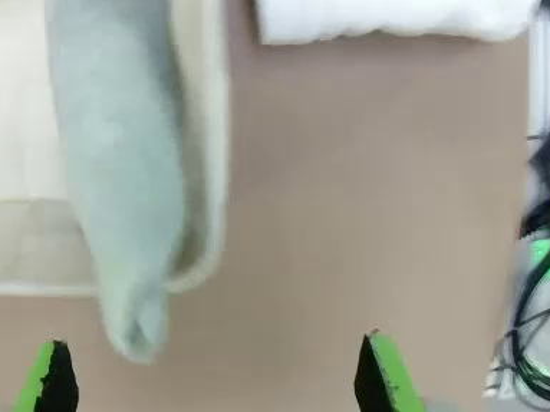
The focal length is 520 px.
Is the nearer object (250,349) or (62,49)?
(62,49)

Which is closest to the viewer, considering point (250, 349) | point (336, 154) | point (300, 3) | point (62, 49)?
point (62, 49)

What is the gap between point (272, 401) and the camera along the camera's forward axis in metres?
0.46

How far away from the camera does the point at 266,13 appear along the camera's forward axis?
1.004ft

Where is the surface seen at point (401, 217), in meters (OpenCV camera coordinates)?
(0.106, 0.009, 0.426)

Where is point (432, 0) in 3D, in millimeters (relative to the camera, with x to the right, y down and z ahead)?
(105, -131, 310)

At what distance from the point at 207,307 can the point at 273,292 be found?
0.06m

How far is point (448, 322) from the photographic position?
1.509 ft

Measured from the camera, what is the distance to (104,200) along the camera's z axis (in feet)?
0.71

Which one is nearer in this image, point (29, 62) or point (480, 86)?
point (29, 62)

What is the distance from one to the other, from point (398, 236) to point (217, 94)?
0.782 feet

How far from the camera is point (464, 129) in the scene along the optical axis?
413 mm

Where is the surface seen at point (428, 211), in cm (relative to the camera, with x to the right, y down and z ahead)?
(13.0, 0.5, 42.8)

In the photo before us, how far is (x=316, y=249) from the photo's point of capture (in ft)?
1.39

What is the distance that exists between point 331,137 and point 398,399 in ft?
0.99

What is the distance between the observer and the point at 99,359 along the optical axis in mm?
423

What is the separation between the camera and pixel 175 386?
0.44 meters

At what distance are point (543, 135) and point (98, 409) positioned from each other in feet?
1.92

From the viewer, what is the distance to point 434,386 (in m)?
0.48

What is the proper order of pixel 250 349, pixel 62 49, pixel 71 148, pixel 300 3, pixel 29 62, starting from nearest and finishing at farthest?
1. pixel 71 148
2. pixel 62 49
3. pixel 300 3
4. pixel 29 62
5. pixel 250 349

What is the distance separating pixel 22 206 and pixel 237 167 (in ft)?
0.56

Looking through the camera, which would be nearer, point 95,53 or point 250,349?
point 95,53

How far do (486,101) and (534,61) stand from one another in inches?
8.60
